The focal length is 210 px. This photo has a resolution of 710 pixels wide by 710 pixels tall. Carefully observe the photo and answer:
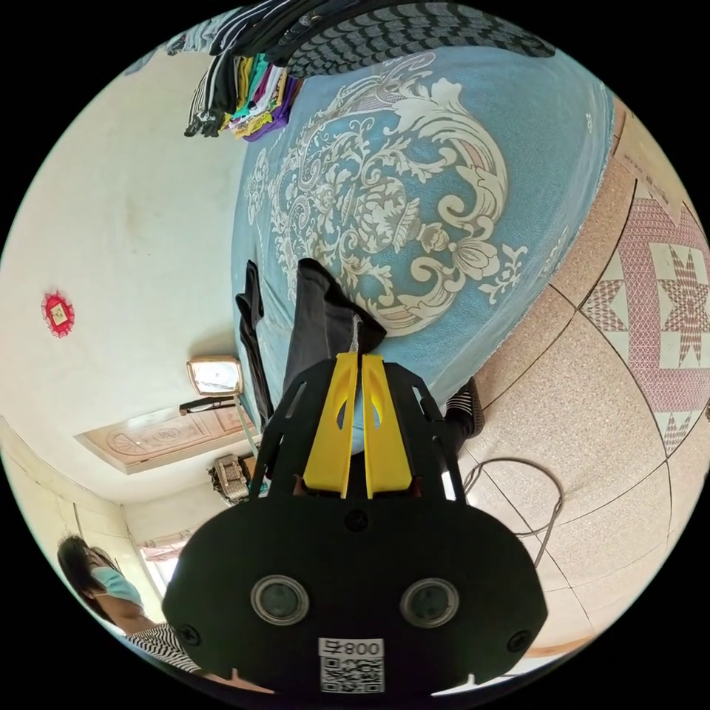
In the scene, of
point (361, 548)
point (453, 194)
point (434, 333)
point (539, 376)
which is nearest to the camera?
point (361, 548)

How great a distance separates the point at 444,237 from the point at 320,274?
6.91 inches

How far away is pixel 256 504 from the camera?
0.047 metres

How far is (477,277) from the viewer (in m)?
0.145

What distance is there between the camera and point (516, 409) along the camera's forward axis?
0.600 meters

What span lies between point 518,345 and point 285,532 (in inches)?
30.27

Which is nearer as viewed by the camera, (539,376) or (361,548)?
(361,548)

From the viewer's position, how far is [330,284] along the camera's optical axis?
10.01 inches

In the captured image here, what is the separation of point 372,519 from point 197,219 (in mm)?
1148

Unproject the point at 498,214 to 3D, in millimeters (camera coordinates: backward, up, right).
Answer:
(-106, 108, 106)

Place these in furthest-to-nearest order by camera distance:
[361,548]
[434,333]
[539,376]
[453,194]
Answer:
[539,376] > [434,333] > [453,194] > [361,548]

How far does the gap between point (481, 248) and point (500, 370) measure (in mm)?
660

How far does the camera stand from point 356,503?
50 millimetres

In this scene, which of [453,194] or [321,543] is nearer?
[321,543]

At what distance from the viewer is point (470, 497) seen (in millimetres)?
815

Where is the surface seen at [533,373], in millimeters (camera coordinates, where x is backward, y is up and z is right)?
(-531, -33, 599)

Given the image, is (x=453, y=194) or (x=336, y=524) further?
(x=453, y=194)

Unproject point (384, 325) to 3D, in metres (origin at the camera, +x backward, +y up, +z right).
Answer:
(-0.205, 0.037, 0.032)

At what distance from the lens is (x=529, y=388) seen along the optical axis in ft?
1.806

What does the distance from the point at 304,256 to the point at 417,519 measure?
0.354 m

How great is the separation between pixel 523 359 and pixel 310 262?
69.5 centimetres

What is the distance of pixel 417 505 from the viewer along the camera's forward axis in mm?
48

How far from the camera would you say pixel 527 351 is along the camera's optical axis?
0.533 meters
